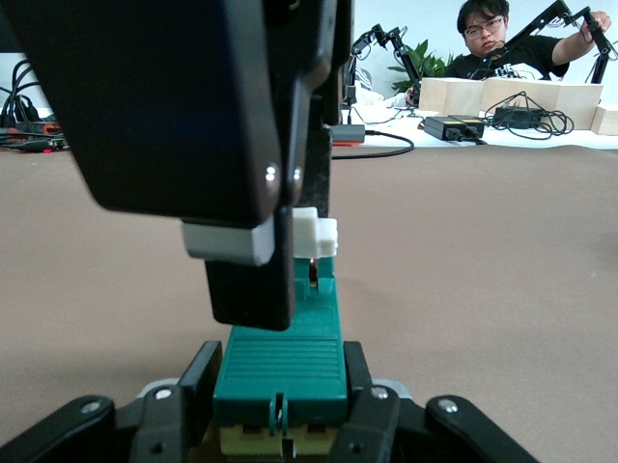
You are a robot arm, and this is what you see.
the camera and pixel (553, 211) more than 45 centimeters apart?
(A) No
(B) Yes
(A) No
Between pixel (98, 405) and pixel (71, 365), what's closest to the camera?
(A) pixel (98, 405)
(B) pixel (71, 365)
(A) pixel (98, 405)
Looking from the camera, how much further away is pixel (0, 161) than pixel (491, 288)?
(A) 28.9 centimeters
(B) 125.4 centimeters
(C) 47.2 centimeters
(D) 76.9 centimeters
(A) 28.9 centimeters
how far pixel (279, 406) from pixel (71, 365)
(A) 50.0 centimeters
(B) 5.2 centimeters
(C) 23.5 centimeters
(D) 11.1 centimeters
(D) 11.1 centimeters
Is pixel (279, 406) located more distant from the camera compared to pixel (478, 395)?
(A) No
(B) Yes
(A) No
Between pixel (491, 288) and pixel (553, 211), how far is it?
(A) 17.1 centimeters
(B) 5.7 centimeters
(C) 9.9 centimeters
(D) 29.5 centimeters
(A) 17.1 centimeters
